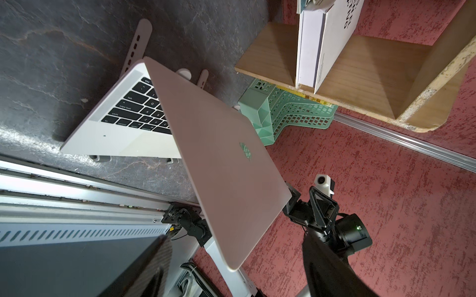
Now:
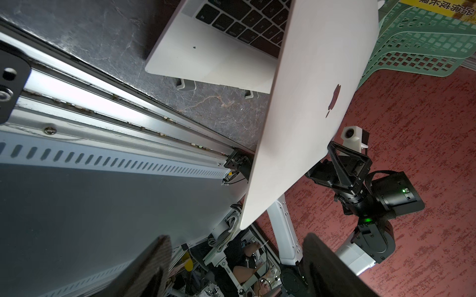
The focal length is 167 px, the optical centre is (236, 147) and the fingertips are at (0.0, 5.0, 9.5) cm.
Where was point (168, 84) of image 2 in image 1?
[87, 159]
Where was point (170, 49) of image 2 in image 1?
[83, 138]
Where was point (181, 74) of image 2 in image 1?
[97, 152]
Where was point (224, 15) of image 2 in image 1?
[123, 119]
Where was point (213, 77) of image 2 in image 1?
[129, 150]
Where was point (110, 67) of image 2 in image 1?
[30, 154]
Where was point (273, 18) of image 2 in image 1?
[162, 118]
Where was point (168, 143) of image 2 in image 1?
[92, 207]
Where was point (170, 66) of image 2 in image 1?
[85, 148]
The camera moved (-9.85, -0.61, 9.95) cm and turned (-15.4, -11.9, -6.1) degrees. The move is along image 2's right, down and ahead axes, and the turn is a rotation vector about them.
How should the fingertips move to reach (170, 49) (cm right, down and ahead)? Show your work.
Same point in image 1: (83, 138)
Lens distortion: small
Corrected for the turn = (83, 138) rotated by (15.4, 11.9, 6.1) degrees = (134, 83)
Parallax in x = 134 − 170 = -36 px
Pixels from centre = 134 − 236 = -102 px
Depth = (focal length × move right − pixels from centre × move ahead) ÷ parallax = (167 × (-9.85) − (-102) × 9.95) ÷ (-36) = (-1644.95 − (-1014.9)) ÷ (-36) = -630.05 ÷ (-36) = 17.5 cm
Right of the camera ≈ -7.0 cm
Down from the camera ≈ -9.6 cm
From the fingertips = (right, down, depth) − fingertips = (-7.0, -9.6, 17.5) − (0.0, 5.0, 9.5) = (-7.0, -14.6, 8.0) cm
Is that point where the fingertips would close? no
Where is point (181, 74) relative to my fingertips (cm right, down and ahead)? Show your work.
Same point in image 1: (97, 152)
Lens distortion: small
Corrected for the turn = (97, 152) rotated by (15.4, 11.9, 6.1) degrees = (146, 97)
Parallax in x = 146 − 181 = -35 px
Pixels from centre = 146 − 236 = -90 px
Depth = (focal length × move right − pixels from centre × move ahead) ÷ parallax = (167 × (-9.85) − (-90) × 9.95) ÷ (-35) = (-1644.95 − (-895.5)) ÷ (-35) = -749.45 ÷ (-35) = 21.4 cm
Right of the camera ≈ -7.0 cm
Down from the camera ≈ -8.7 cm
From the fingertips = (right, down, depth) − fingertips = (-7.0, -8.7, 21.4) − (0.0, 5.0, 9.5) = (-7.0, -13.7, 11.9) cm
Is that point where the fingertips would close? no
